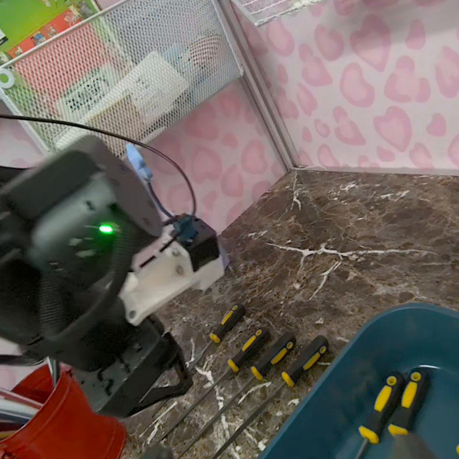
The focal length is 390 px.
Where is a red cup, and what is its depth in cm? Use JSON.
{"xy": [68, 446], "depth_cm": 42.5}
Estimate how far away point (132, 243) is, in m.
0.22
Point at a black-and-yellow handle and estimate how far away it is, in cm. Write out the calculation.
Pixel: (388, 395)
Opposite edges: (366, 439), (400, 374)
Size in the image = √((400 − 366)² + (439 − 374)²) = 73 px
Real size ≈ 6.1 cm
Depth = focal length × real size ÷ size in the image = 390 × 6.1 ÷ 73 = 32.6 cm
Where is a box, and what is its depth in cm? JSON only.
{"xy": [45, 2], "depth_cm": 55.3}
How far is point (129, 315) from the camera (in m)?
0.30
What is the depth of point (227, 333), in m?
0.55
